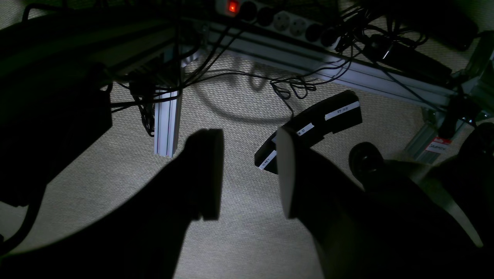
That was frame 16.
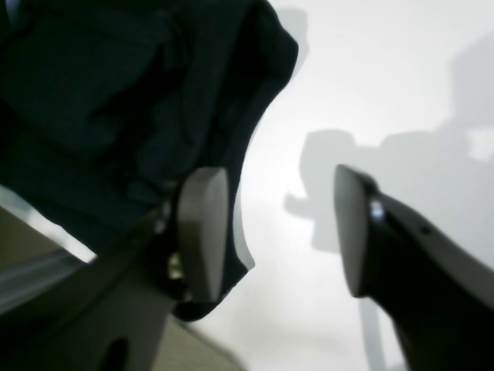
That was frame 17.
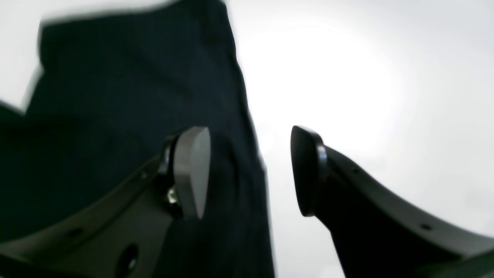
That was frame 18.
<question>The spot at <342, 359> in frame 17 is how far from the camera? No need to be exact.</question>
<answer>0.21 meters</answer>
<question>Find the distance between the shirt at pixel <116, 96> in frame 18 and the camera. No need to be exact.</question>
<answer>0.20 meters</answer>
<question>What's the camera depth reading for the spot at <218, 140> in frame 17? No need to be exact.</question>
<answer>0.22 meters</answer>
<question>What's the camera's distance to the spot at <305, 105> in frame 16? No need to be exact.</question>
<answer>0.64 meters</answer>
